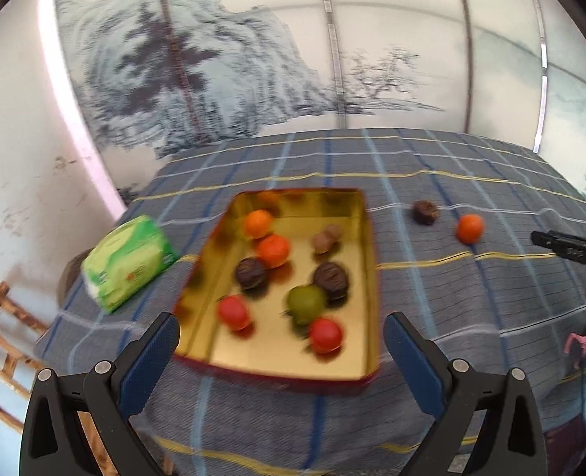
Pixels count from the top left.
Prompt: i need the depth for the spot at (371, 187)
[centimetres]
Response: Roughly 39.7 centimetres

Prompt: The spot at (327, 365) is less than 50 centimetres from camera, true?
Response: Yes

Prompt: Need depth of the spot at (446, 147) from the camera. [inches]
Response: Roughly 20.5 inches

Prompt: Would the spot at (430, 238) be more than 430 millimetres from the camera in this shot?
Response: No

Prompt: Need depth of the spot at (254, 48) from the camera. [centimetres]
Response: Roughly 58.1 centimetres

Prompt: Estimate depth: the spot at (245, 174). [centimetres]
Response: Roughly 49.4 centimetres

